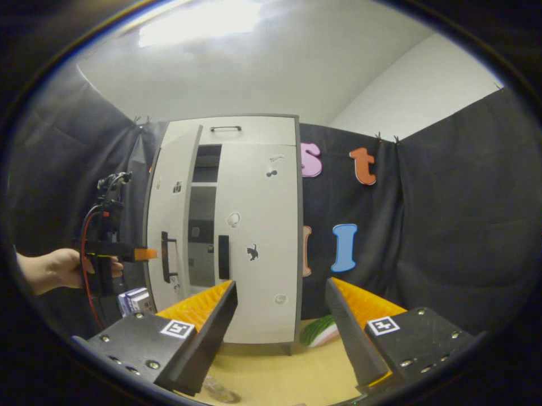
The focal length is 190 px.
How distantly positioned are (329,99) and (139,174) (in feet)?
7.949

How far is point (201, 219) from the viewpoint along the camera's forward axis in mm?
806

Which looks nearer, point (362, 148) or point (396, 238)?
point (396, 238)

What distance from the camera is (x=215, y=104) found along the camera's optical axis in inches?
82.98

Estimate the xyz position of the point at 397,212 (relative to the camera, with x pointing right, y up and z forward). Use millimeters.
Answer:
(834, -69, 979)

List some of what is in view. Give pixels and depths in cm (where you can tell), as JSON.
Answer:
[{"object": "bench", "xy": [283, 372]}, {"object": "cabinet", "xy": [233, 226], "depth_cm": 52.8}]

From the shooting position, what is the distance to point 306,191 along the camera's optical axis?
3.110ft

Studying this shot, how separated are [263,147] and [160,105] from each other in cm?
247.0

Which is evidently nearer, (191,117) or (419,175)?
(191,117)

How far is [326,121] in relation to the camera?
8.343 feet

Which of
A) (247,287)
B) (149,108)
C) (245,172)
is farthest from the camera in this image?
(149,108)

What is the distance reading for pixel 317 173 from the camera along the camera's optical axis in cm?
97.0

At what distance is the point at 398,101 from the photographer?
1.147m

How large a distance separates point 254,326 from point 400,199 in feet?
3.850

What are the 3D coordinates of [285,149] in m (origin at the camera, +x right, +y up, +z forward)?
(0.048, 0.209, 0.596)

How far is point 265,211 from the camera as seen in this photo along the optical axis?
21.50 inches

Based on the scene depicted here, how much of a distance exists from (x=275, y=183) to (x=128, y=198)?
0.856 metres

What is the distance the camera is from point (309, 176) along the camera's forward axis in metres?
0.964
